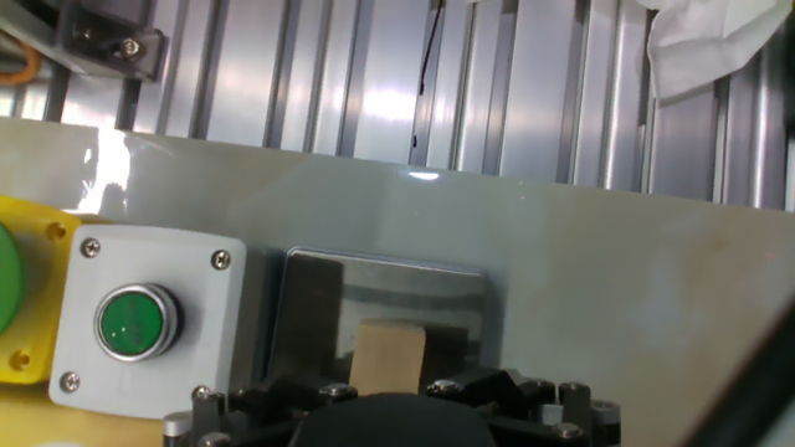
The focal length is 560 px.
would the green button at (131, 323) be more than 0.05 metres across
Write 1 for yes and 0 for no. 0
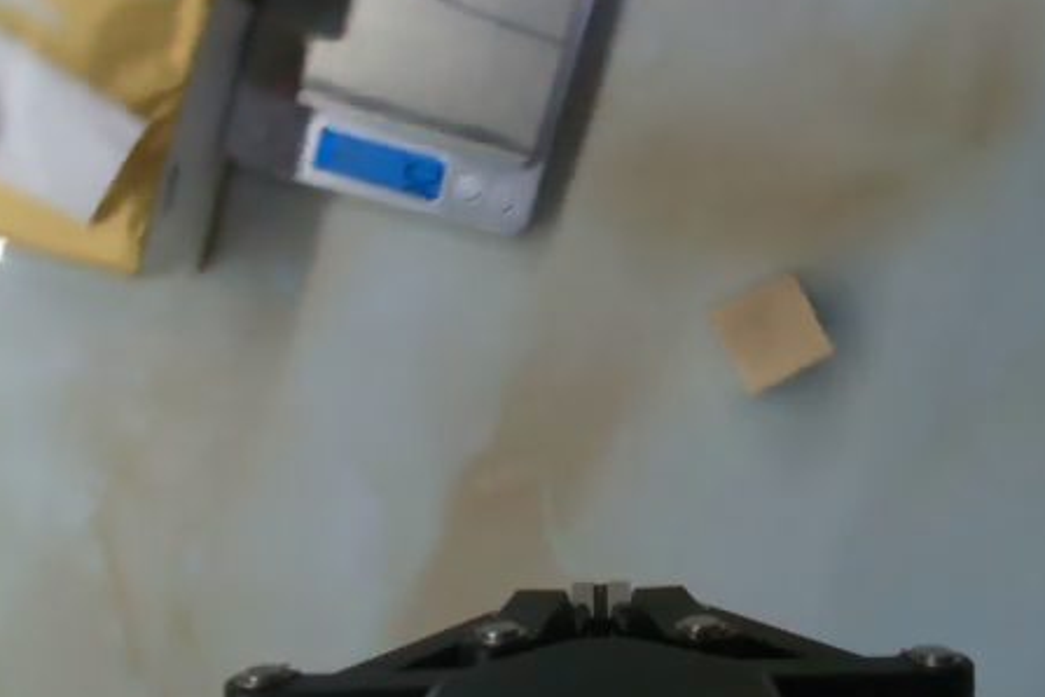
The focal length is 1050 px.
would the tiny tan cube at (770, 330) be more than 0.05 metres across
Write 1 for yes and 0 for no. 0
